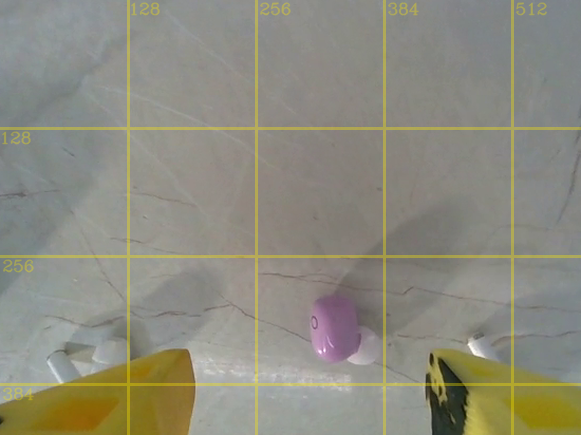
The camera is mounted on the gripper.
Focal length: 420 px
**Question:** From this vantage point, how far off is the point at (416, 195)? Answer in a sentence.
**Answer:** The camera is 134mm from the point at (416, 195).

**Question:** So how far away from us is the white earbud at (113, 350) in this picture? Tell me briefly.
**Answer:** Maybe 143mm.

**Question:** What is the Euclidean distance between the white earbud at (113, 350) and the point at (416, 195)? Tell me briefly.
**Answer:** Looks like 115mm.

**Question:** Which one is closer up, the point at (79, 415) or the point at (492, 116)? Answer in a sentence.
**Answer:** The closer one is the point at (79, 415).

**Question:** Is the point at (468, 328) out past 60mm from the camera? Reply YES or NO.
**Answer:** YES

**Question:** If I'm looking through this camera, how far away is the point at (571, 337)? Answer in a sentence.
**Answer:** The point at (571, 337) sits about 136mm away.

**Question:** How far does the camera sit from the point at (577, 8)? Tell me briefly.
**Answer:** Looks like 123mm.

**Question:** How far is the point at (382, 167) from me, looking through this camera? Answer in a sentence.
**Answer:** It's 134mm away.

